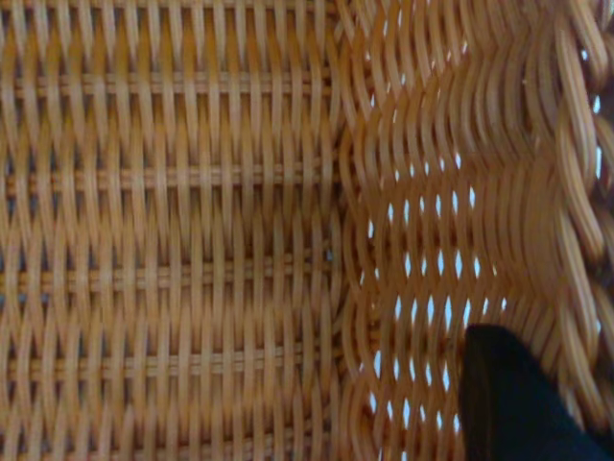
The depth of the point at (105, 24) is 16.5 centimetres.
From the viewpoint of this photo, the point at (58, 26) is 16.2 centimetres away.
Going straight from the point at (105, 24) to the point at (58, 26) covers 1.2 centimetres.
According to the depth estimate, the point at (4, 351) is 16.3 centimetres from the camera.
